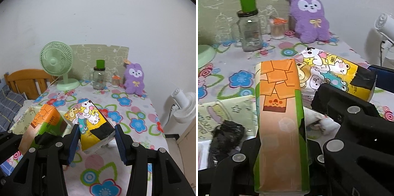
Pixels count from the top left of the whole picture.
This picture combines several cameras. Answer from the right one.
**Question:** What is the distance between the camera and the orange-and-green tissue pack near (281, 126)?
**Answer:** Approximately 7 centimeters.

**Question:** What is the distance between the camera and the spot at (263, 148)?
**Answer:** Approximately 7 centimeters.

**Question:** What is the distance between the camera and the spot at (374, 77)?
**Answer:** Approximately 12 centimeters.

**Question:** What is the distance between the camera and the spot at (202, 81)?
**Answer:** Approximately 44 centimeters.

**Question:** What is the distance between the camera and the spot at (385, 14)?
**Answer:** Approximately 63 centimeters.

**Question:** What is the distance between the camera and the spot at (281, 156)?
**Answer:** Approximately 7 centimeters.

